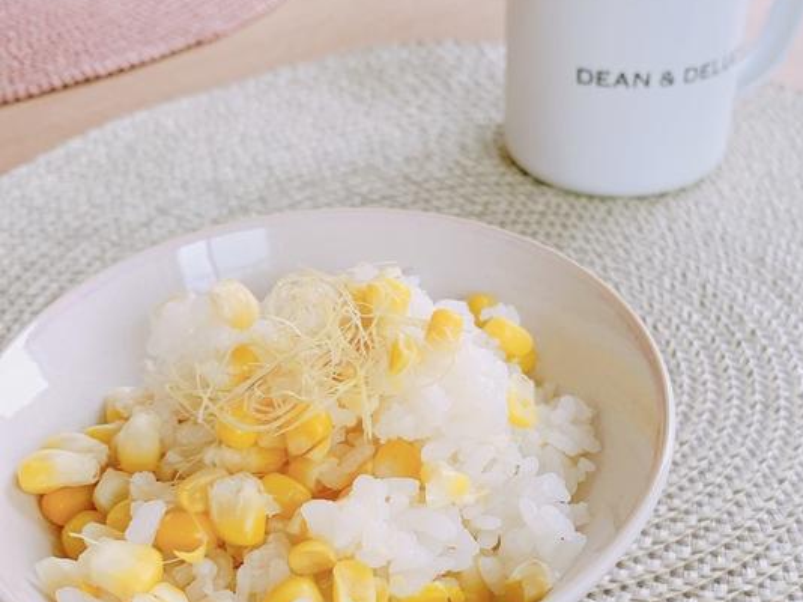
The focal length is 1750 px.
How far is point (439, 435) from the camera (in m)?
0.357
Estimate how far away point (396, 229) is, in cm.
41.1
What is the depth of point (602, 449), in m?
0.379
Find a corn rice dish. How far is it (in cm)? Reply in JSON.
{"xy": [315, 482], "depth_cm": 35.7}
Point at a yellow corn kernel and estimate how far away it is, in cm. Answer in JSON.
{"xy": [56, 470], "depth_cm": 35.7}
